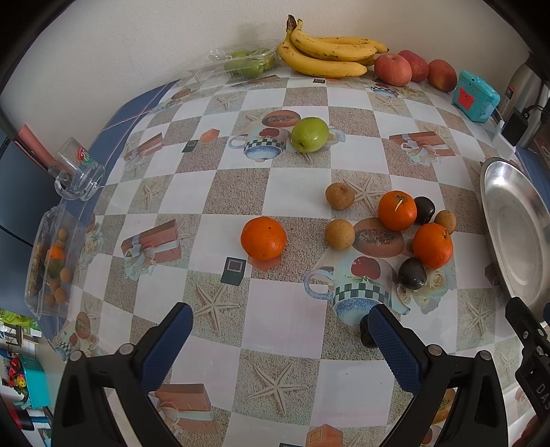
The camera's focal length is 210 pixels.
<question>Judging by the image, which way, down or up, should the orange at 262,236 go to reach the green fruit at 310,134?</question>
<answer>up</answer>
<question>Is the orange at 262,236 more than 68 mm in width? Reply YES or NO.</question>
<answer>NO</answer>
